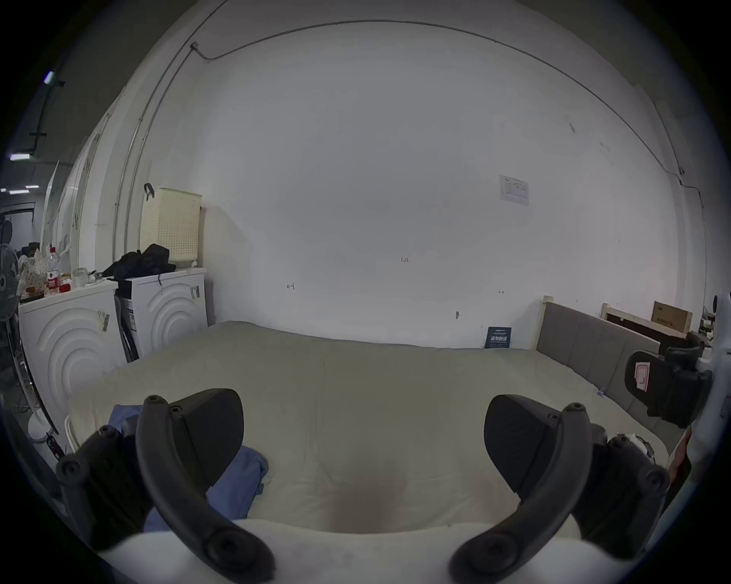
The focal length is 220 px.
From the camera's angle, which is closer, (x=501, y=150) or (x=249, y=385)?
(x=249, y=385)

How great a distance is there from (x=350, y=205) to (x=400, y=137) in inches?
20.12

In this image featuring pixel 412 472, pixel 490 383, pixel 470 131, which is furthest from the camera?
pixel 470 131

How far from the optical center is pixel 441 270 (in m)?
1.144

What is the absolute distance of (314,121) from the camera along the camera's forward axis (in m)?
1.040

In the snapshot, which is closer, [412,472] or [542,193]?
[412,472]

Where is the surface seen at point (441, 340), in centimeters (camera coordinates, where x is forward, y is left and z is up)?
(119.7, -44.0, -28.0)

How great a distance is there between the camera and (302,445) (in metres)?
0.425

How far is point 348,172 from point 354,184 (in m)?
0.087

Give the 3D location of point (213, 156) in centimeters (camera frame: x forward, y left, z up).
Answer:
(112.8, 113.2, 101.7)

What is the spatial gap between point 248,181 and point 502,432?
155.7 centimetres

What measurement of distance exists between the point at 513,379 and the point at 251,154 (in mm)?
1936

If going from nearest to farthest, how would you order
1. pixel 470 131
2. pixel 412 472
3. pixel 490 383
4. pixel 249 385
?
pixel 412 472
pixel 249 385
pixel 490 383
pixel 470 131

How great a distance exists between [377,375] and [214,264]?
129.7 cm

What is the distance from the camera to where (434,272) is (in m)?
1.149

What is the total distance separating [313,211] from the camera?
1.143 m

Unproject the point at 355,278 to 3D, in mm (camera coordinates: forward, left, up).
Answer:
(1184, 57, 82)

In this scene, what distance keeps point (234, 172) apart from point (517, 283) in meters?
1.963

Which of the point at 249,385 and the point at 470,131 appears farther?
the point at 470,131

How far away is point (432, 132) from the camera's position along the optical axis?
101.0 cm

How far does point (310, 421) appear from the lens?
51.8 cm

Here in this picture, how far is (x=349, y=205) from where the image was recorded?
1124 millimetres

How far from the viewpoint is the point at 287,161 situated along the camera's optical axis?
110.2 cm
